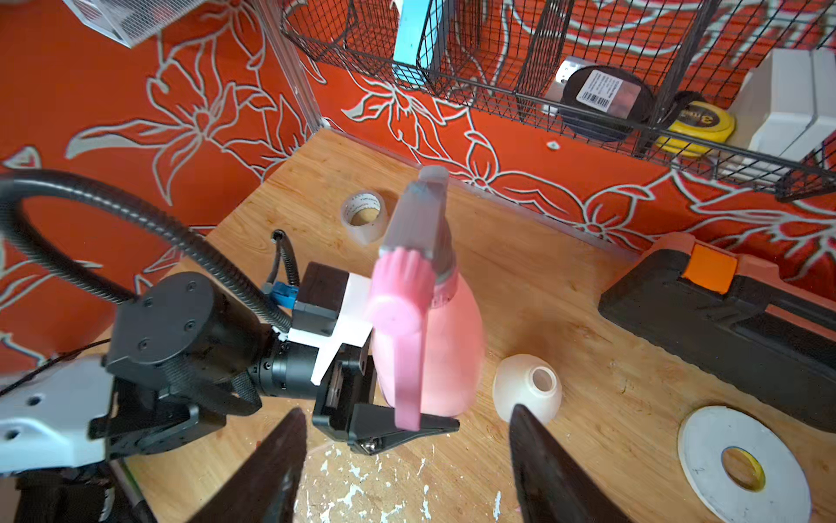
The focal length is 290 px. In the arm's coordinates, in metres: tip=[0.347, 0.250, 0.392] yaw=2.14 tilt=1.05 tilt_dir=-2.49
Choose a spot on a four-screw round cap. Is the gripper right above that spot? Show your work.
Four-screw round cap: pixel (164, 317)
Going straight down, the gripper lands at: (445, 453)
Offset right in the picture ≈ -0.156 m
Offset up in the picture ≈ 0.056 m
Picture right, in the arm's axes = (cos(yaw), sin(yaw)) = (cos(2.14), sin(2.14)) = (-0.539, 0.842)
Picture up, in the arm's axes = (-sin(yaw), cos(yaw)) = (-0.842, -0.539)
Move = offset right · picture right + offset up · picture up = -0.156 · (-0.539, 0.842) + 0.056 · (-0.842, -0.539) = (0.037, -0.162) m
Goal = tip + move = (0.347, 0.250) + (0.037, -0.162) = (0.384, 0.088) m
Distance to move = √(0.037² + (-0.162)²) = 0.166 m
Lined up (within 0.02 m)? 0.166 ≥ 0.02, so no
